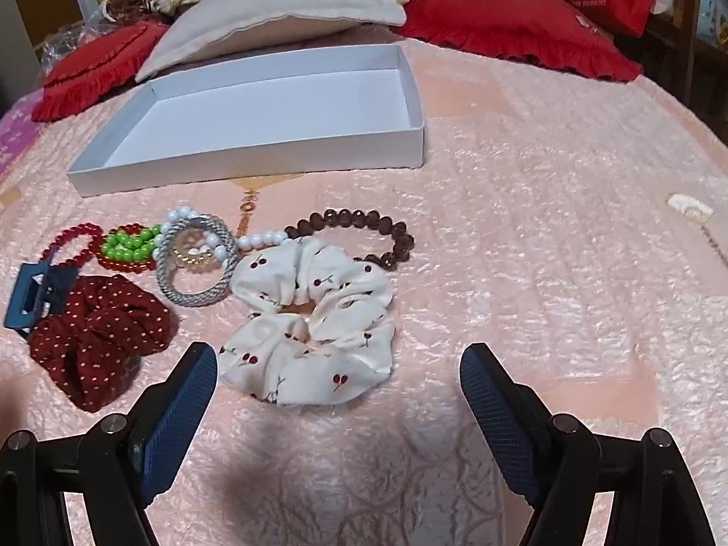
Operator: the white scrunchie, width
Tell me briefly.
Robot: It's about 0.06 m across.
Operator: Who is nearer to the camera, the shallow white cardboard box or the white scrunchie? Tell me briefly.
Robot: Going with the white scrunchie.
